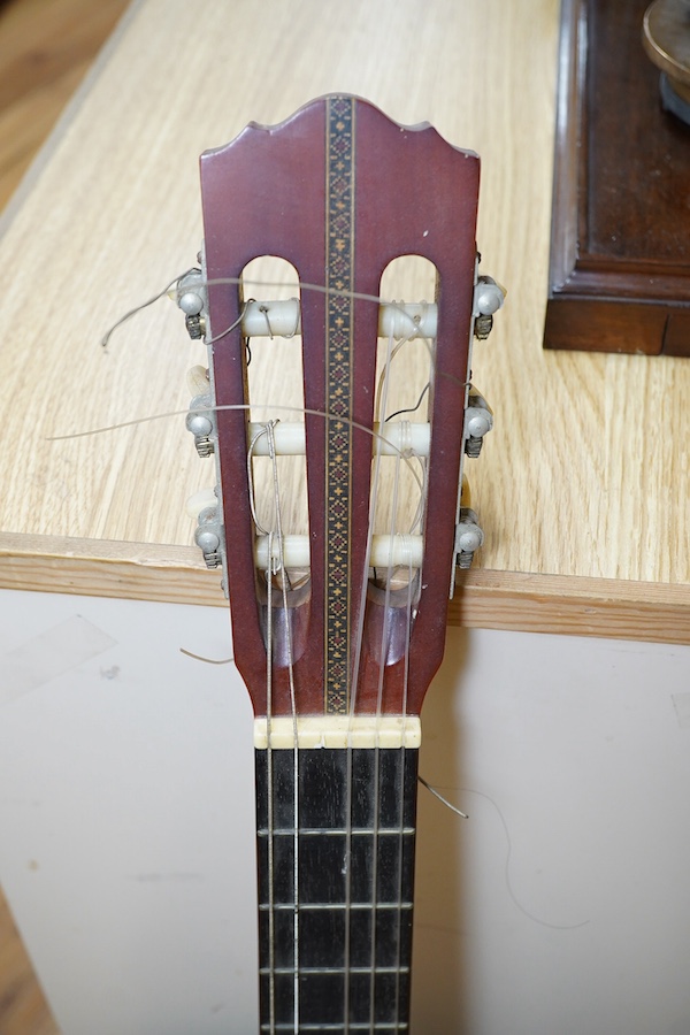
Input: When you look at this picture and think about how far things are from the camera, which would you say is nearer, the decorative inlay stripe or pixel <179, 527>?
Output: decorative inlay stripe
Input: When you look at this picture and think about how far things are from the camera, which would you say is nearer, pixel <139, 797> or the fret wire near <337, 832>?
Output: fret wire near <337, 832>
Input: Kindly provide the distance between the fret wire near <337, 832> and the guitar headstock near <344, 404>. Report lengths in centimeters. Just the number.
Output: 16.1
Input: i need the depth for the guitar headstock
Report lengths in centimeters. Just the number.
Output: 48.6
